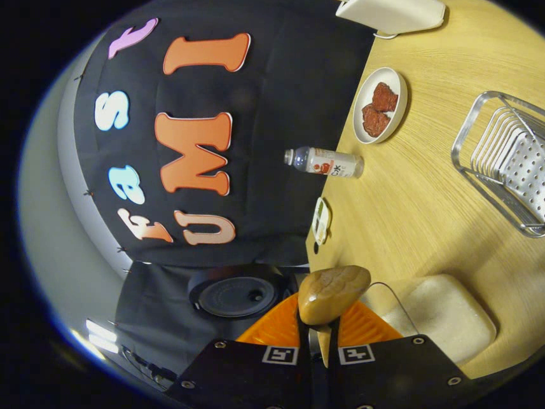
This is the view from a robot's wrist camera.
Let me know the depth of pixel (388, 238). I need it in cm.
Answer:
31.8 centimeters
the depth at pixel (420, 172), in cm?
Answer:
24.3 centimeters
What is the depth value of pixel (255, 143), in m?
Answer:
0.678 meters
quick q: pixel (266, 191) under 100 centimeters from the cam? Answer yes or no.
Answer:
yes
